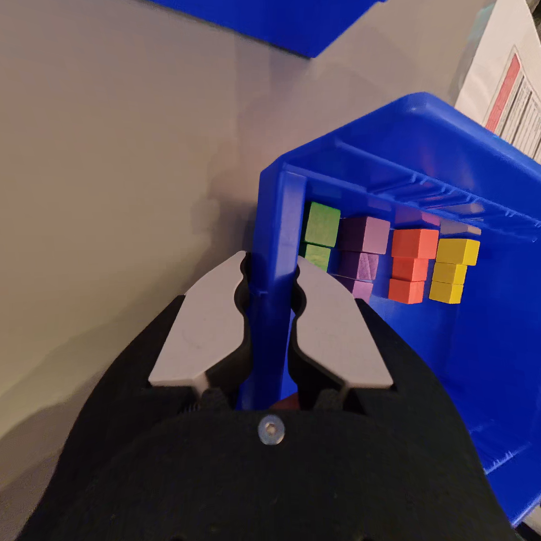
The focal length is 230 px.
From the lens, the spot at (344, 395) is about 2.5 inches away.
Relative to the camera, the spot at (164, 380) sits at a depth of 2.5 inches.
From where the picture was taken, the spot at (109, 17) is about 4.2 inches away.
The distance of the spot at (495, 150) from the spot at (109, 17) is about 6.9 inches.
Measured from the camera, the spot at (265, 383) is 4.5 inches away.
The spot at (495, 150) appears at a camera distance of 3.2 inches.
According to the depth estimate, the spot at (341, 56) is 6.4 inches from the camera.
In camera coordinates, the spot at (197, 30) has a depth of 4.9 inches.
